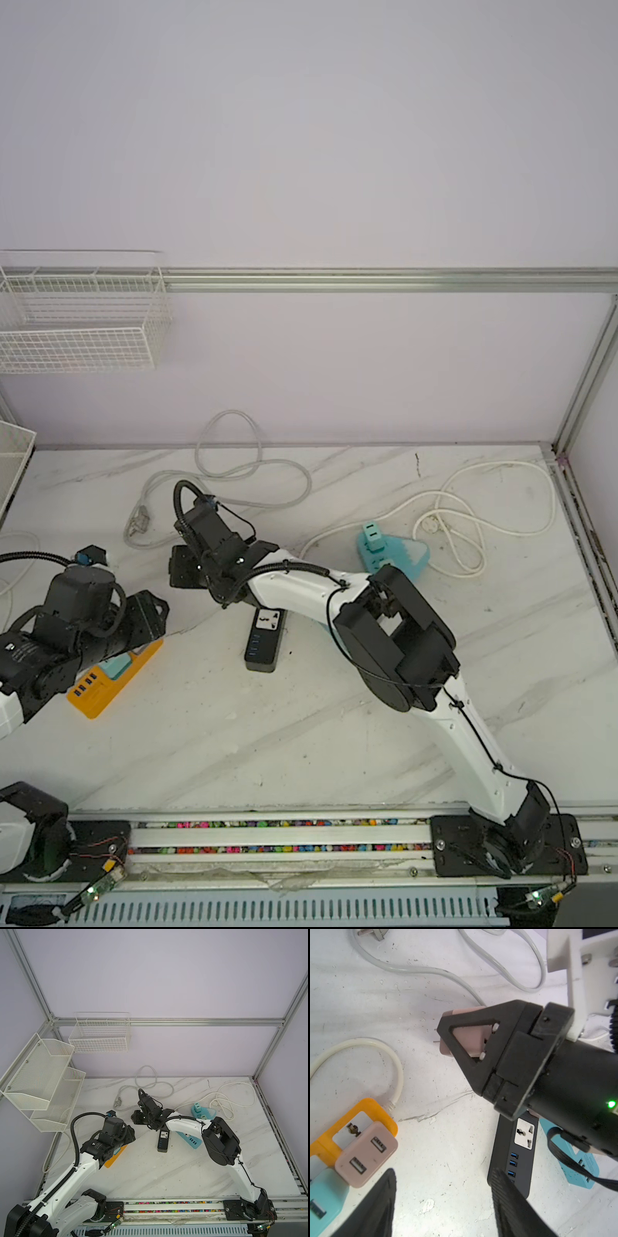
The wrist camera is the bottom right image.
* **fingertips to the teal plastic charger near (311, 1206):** 89 mm
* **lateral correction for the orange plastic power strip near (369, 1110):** left
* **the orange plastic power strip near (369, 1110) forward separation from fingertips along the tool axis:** 82 mm
